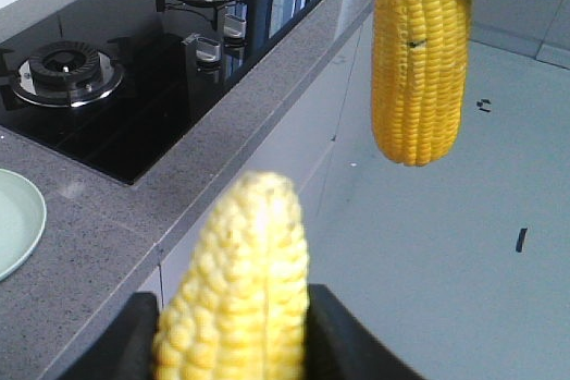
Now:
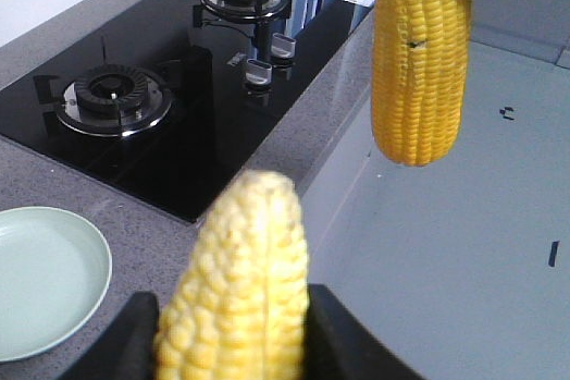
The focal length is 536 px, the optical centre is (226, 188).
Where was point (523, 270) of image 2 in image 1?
[491, 256]
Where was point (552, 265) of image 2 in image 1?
[519, 250]
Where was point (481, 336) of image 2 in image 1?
[445, 318]
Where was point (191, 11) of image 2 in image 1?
out of view
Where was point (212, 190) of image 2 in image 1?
[152, 155]
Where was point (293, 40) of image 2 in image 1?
[244, 21]
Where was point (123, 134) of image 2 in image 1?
[73, 105]
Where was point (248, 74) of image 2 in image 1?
[198, 51]
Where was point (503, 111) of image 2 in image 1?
[480, 103]
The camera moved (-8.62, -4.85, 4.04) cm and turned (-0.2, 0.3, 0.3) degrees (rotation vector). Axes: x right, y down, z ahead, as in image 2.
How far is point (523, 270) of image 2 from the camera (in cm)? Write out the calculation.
Same point in image 1: (491, 256)
Lens distortion: small
With the camera's turn undone = (491, 256) rotated by (0.2, -0.3, -0.3) degrees = (488, 253)
Shift in x = 488 - 523 = -35 px
Pixels from centre = 488 - 226 = 262 px
Depth = (focal length * move right - pixels from centre * move ahead) / shift = (536 * (-8.62) - 262 * 4.04) / (-35) = (-4620.32 - 1058.48) / (-35) = -5678.8 / (-35) = 162.3 cm
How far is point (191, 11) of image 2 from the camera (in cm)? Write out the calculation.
Same point in image 1: out of view, so can't triangulate
Estimated depth: about 102.0 cm
